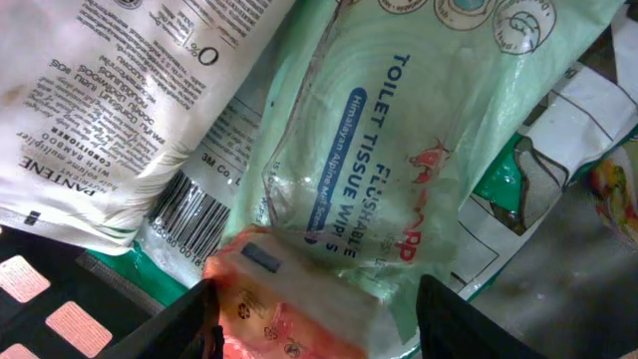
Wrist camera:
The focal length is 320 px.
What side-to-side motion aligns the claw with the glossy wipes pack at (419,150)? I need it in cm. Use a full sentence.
In the left-right direction, the glossy wipes pack at (419,150) is displaced from the claw by 3 centimetres to the right.
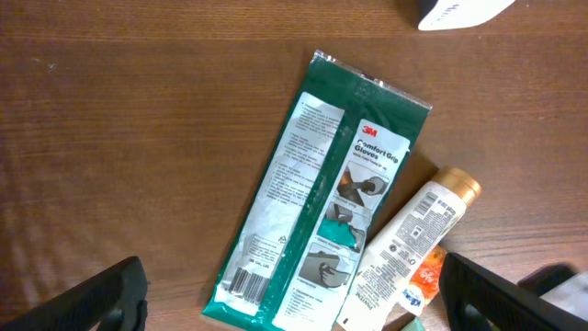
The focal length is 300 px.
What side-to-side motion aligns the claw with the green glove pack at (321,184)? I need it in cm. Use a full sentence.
In the left-right direction, the green glove pack at (321,184) is displaced from the claw by 3 centimetres to the right.
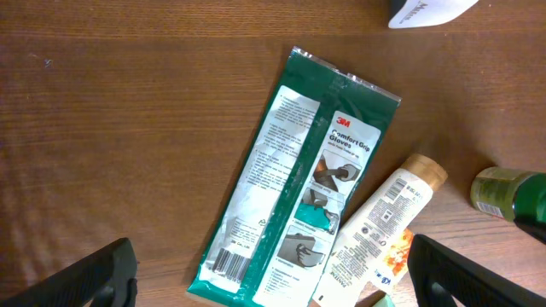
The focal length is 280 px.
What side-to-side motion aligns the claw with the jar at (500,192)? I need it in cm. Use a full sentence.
In the left-right direction, the jar at (500,192) is displaced from the claw by 27 centimetres to the right.
